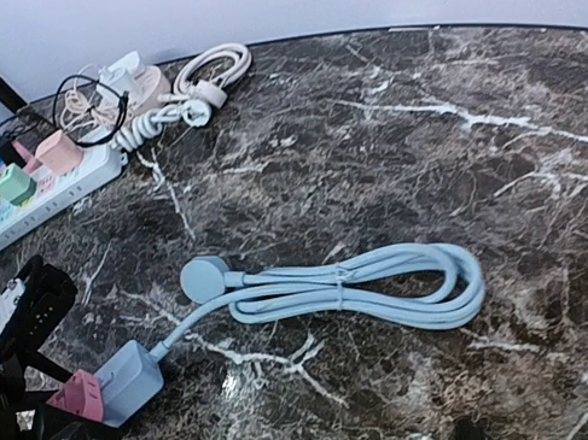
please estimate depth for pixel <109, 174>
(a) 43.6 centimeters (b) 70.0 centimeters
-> a
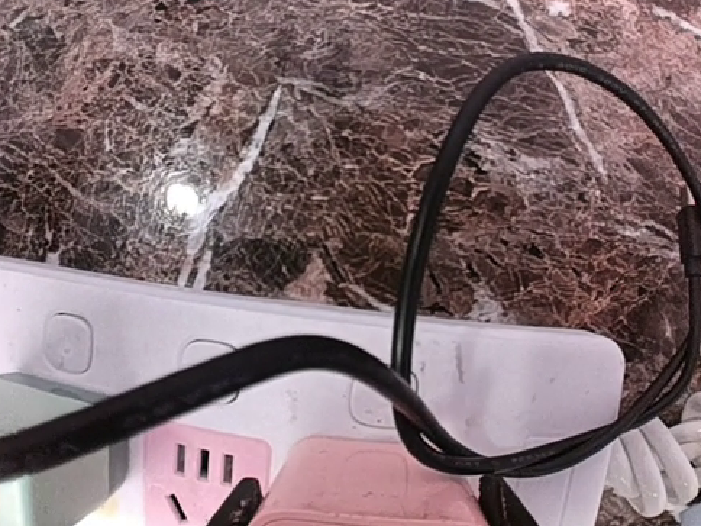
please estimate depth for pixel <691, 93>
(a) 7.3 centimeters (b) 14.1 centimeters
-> b
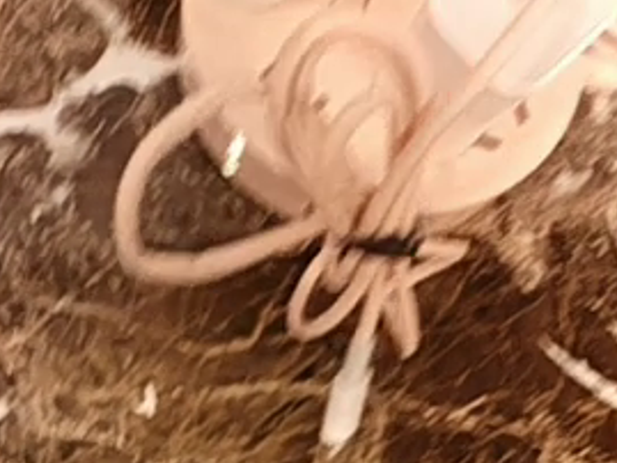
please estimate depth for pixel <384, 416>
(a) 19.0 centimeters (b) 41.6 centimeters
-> a
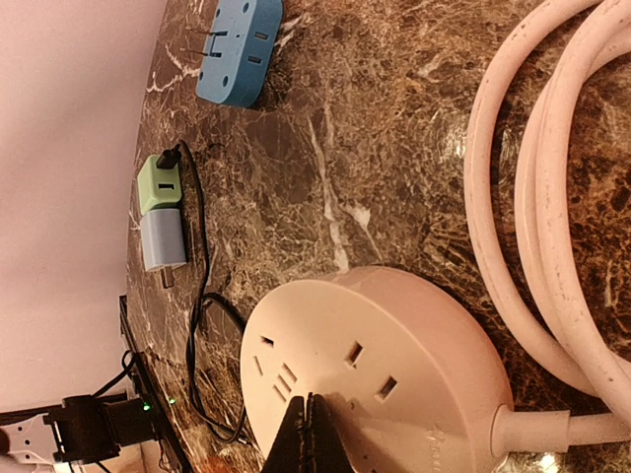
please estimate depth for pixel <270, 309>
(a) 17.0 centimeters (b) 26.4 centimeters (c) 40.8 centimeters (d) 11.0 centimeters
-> d
